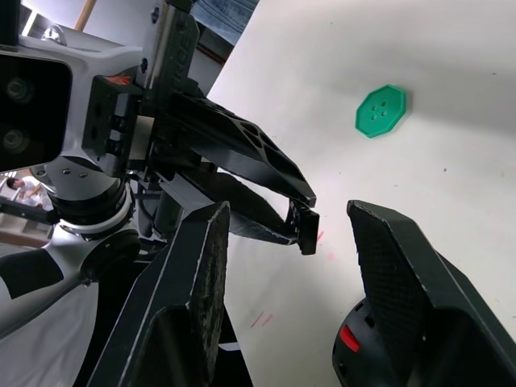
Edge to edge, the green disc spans 4.5 centimeters.
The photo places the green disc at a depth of 26.2 centimeters.
